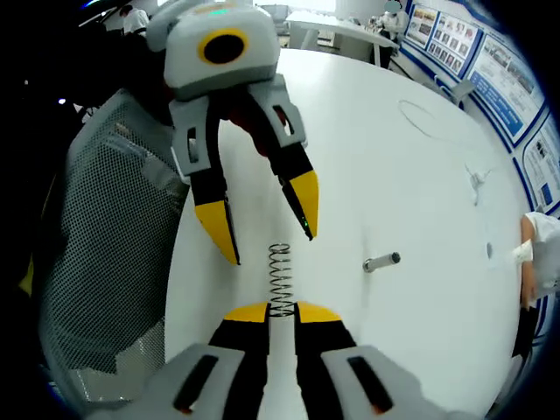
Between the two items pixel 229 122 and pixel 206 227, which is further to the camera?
pixel 229 122

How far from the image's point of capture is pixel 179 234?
0.673ft

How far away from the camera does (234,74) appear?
0.090m

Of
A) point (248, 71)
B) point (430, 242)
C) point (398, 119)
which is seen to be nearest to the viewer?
point (248, 71)

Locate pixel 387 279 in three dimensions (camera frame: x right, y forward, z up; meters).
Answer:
(0.127, 0.191, -0.077)

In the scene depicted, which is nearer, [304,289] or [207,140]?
[207,140]

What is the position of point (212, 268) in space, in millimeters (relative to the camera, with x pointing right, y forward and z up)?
(-80, 192, -58)

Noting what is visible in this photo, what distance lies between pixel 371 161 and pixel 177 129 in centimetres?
26.3

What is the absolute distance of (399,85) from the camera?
0.405 metres

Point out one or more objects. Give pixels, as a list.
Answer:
- mesh chair (106, 227)
- spring (280, 278)

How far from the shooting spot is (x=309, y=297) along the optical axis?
18.3 centimetres

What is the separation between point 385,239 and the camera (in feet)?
0.692

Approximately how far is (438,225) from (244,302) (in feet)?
1.006

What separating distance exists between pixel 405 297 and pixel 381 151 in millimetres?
231

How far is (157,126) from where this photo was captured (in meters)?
0.177

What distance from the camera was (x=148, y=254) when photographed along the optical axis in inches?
7.47

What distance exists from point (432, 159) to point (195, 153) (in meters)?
0.411

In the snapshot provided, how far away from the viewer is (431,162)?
10.70 inches
